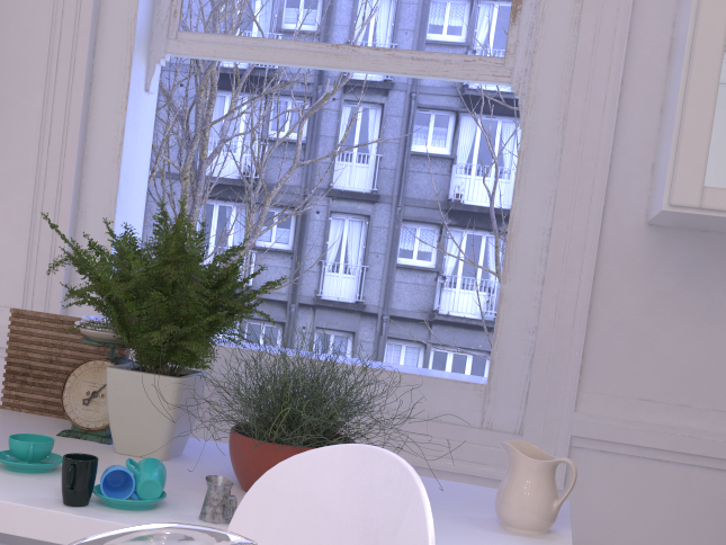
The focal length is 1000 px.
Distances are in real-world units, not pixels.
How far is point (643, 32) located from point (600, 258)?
528mm

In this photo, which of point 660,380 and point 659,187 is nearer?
point 659,187

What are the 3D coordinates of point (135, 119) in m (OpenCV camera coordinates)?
(-0.61, -0.41, 2.69)

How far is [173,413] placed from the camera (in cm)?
194

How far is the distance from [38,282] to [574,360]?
1.39 meters

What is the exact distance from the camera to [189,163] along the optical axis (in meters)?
4.14

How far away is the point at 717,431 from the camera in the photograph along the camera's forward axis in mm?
2284

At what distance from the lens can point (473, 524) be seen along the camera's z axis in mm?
1776

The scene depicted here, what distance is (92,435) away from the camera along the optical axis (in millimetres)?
2082

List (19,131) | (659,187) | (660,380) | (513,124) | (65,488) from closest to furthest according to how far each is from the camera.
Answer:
(65,488)
(659,187)
(660,380)
(19,131)
(513,124)

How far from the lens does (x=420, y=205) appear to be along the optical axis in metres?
5.82

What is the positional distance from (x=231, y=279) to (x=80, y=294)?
303 mm

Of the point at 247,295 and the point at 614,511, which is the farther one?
the point at 614,511

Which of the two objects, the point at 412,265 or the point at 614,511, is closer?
the point at 614,511

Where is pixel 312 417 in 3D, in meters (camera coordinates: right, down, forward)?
(-0.09, 0.25, 1.74)

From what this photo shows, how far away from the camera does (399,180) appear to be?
584cm

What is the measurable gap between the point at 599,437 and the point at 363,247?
3.63 m

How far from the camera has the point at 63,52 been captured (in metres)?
2.62

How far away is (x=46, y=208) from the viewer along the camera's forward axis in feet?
8.62

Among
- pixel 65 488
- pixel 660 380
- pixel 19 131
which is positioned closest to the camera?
pixel 65 488

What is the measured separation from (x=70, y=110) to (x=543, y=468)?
1587 mm

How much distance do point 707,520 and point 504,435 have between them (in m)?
0.50

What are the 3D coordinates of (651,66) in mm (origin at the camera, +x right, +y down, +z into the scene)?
(665, -472, 2344)
